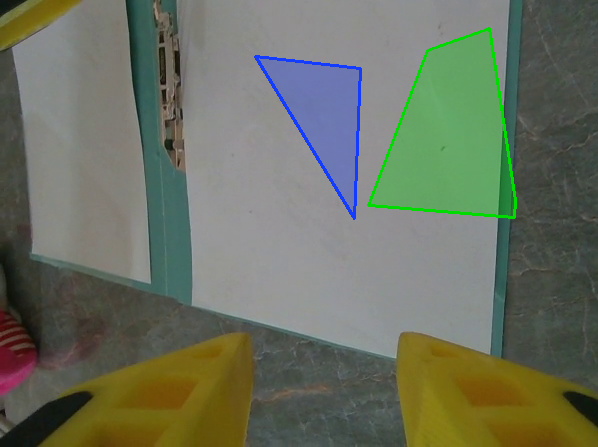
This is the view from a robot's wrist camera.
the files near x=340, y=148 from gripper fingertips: 5.8 inches
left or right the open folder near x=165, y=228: Left
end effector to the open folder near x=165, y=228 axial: 8.1 inches
